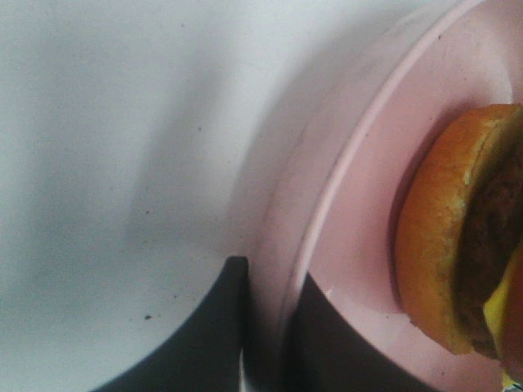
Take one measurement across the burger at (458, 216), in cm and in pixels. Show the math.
Real span ≈ 8.1 cm
Opposite edges: (458, 118), (458, 354)
Span in the image = 354 - 118 = 236 px
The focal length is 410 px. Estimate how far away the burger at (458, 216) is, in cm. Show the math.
Distance = focal length · real span / span in the image = 410 · 8.1 / 236 = 14.1 cm
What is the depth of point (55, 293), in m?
0.11
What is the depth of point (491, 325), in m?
0.12
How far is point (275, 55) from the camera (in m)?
0.13
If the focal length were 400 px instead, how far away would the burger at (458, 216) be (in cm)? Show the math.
Distance = focal length · real span / span in the image = 400 · 8.1 / 236 = 13.7 cm
